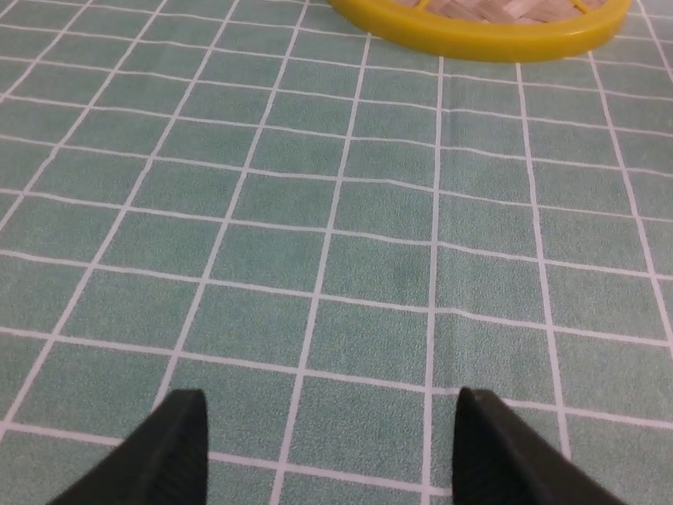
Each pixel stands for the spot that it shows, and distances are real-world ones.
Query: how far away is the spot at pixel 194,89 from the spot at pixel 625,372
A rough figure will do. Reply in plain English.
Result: The vector from the spot at pixel 625,372 to the spot at pixel 194,89 has a length of 0.27 m.
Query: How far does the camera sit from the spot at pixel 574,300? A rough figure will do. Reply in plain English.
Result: The image puts the spot at pixel 574,300 at a depth of 0.30 m.
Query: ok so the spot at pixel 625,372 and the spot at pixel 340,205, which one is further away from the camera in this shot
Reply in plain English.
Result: Between the spot at pixel 625,372 and the spot at pixel 340,205, the greater distance from the camera belongs to the spot at pixel 340,205.
